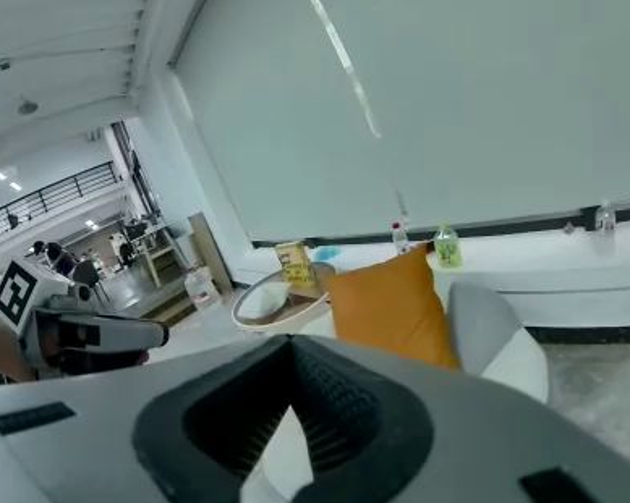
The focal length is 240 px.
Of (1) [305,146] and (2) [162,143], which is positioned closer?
(1) [305,146]

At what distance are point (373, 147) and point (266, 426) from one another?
1.210 m

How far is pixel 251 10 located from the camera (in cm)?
100.7

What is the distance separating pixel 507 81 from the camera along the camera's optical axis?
2.032ft

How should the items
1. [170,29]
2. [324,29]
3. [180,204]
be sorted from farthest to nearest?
1. [180,204]
2. [170,29]
3. [324,29]

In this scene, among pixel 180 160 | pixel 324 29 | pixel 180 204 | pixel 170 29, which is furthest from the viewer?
pixel 180 204

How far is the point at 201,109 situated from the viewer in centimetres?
183.6

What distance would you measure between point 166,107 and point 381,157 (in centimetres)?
212.3

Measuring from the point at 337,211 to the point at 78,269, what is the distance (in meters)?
4.141

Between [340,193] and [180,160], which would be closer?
[340,193]

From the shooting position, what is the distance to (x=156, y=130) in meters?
2.253

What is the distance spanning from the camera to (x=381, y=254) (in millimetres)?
1354

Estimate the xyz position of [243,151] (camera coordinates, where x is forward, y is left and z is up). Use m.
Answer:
(1.756, 0.559, 0.781)

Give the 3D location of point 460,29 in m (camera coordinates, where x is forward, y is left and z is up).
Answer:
(0.599, -0.553, 0.770)

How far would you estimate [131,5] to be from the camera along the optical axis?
103.7 cm

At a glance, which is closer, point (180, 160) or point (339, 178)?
point (339, 178)

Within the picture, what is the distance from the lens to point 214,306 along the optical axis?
94.62 inches

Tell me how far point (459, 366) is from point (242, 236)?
7.122ft

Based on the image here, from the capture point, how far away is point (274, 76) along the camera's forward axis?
120.8 cm

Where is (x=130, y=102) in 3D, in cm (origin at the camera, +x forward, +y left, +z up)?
(228.0, 239.3, 185.7)

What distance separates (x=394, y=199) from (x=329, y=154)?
1.438 feet

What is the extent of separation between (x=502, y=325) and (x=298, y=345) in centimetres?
77.7

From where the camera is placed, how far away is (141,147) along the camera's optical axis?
2.923 metres
